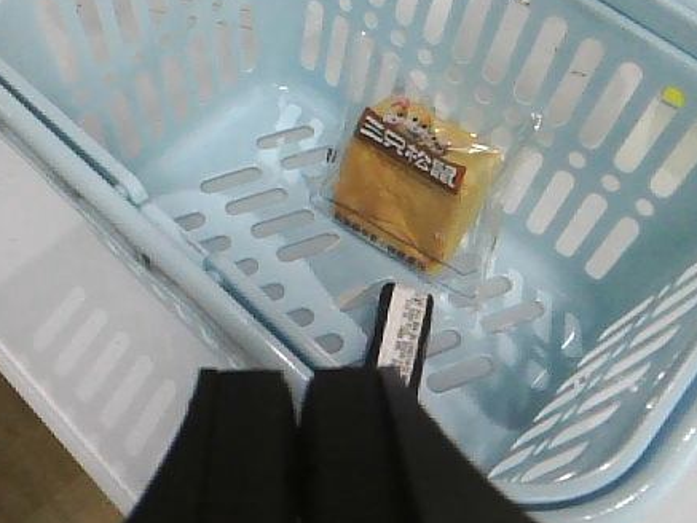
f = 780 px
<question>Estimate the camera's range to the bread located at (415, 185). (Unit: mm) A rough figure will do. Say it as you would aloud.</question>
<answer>Four hundred eight millimetres</answer>
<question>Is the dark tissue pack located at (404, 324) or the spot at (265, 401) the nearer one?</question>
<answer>The spot at (265, 401)</answer>
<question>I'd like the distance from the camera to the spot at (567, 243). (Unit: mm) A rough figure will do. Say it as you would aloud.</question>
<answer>Four hundred thirty-five millimetres</answer>
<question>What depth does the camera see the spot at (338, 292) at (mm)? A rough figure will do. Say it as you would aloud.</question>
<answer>Four hundred forty-two millimetres</answer>
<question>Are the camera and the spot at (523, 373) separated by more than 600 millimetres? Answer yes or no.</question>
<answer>No</answer>
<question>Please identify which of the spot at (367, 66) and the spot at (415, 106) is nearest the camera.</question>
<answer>The spot at (415, 106)</answer>
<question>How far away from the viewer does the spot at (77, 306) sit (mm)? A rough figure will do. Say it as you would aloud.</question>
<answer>Four hundred thirty-one millimetres</answer>
